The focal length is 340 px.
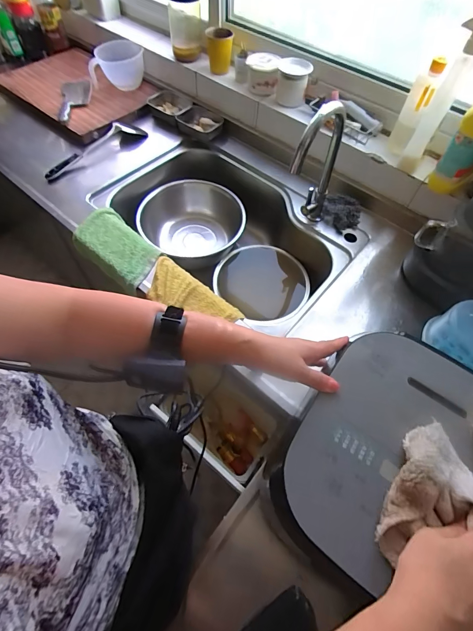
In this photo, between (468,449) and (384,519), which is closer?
(384,519)

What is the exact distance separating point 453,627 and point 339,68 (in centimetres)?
105.8

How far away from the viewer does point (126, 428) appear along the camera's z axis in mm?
487

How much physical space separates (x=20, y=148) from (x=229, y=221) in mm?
840

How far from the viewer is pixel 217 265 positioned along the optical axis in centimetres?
98.0

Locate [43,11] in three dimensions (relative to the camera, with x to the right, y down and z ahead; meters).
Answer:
(-0.668, -1.053, 1.105)

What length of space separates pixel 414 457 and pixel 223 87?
1027 millimetres

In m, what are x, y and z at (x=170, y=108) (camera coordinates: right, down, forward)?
(-0.221, -0.691, 1.085)

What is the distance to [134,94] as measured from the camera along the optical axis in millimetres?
1090

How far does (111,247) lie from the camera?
799mm

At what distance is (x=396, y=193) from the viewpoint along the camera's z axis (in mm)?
840

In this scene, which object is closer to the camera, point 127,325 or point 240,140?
point 127,325

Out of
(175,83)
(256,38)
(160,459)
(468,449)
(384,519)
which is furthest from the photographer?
(175,83)

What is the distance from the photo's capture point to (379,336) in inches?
18.56

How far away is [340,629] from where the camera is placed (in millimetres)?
297

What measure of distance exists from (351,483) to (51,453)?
0.30 metres

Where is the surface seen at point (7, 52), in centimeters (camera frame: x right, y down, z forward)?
(-82.6, -95.1, 117.0)

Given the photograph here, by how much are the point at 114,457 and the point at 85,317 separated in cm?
17.5

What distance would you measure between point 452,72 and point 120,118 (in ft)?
2.93

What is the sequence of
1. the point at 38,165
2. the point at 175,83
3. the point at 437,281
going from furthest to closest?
the point at 38,165
the point at 175,83
the point at 437,281

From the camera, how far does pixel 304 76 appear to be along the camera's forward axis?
830mm

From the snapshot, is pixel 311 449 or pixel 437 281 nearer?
pixel 311 449

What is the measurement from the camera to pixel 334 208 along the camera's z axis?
87.2cm
